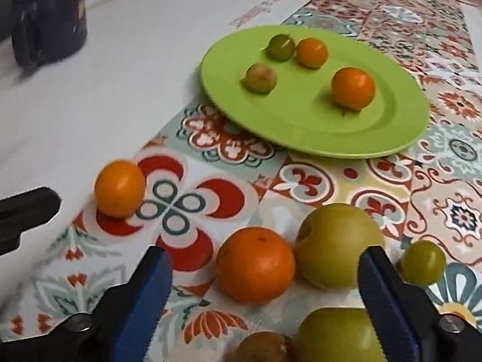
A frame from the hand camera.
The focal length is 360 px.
The orange at pixel <254, 259> is roughly 39 millimeters across.
